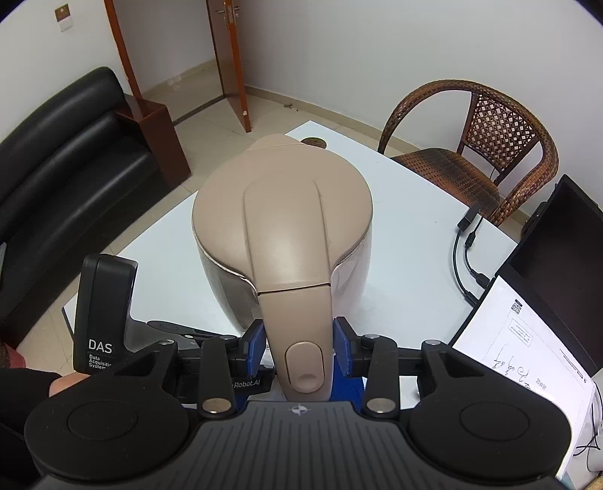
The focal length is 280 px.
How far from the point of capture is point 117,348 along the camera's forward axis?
0.144m

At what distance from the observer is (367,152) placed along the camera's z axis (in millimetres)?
604

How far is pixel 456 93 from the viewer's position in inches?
48.52

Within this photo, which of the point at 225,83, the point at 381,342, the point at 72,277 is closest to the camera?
the point at 381,342

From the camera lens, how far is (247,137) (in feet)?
6.846

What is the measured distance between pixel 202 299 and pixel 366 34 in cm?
188.0

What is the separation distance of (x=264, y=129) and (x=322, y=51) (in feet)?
2.675

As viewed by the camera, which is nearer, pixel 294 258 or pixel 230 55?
pixel 294 258

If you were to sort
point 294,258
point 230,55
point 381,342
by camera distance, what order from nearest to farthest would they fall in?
point 381,342
point 294,258
point 230,55

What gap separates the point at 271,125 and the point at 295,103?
0.351 m

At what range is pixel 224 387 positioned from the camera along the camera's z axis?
0.068 metres

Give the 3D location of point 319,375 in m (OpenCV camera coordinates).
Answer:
(0.011, 0.059, 0.135)

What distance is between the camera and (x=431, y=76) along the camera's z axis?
1291 millimetres

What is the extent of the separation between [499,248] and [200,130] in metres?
2.437

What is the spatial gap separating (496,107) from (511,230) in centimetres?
88.9

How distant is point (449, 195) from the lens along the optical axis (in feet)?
1.744

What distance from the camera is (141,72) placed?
210.6 cm

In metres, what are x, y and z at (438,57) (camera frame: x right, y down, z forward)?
(0.808, -1.175, 1.153)

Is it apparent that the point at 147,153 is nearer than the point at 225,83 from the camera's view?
Yes

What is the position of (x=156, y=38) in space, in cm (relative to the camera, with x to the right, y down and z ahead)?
(-149.0, -232.6, 195.3)

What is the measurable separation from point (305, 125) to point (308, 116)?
1.761 meters

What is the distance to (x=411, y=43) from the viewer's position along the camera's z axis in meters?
1.197

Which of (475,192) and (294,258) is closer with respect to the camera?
(294,258)
